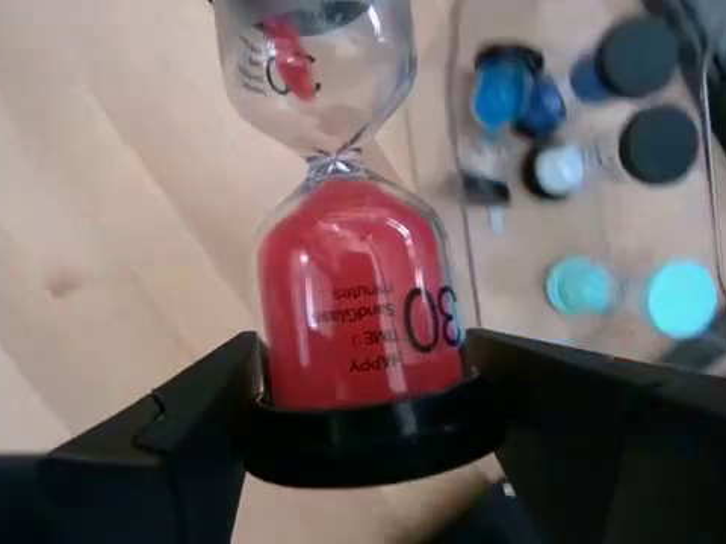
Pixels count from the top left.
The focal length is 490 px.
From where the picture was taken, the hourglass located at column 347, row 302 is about 3.1 inches away.
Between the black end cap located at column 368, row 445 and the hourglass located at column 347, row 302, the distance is 0.9 inches.
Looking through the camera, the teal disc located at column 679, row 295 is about 11.6 inches away.
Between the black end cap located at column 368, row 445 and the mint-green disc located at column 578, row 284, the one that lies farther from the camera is the mint-green disc.
